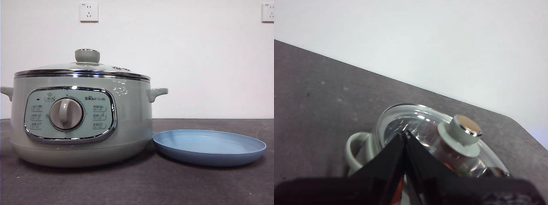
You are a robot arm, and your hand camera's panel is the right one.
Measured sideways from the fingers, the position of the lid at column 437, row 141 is 5 centimetres right.
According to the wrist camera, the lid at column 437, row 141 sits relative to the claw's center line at 10 centimetres down.
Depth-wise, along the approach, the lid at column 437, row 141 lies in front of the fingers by 15 centimetres.
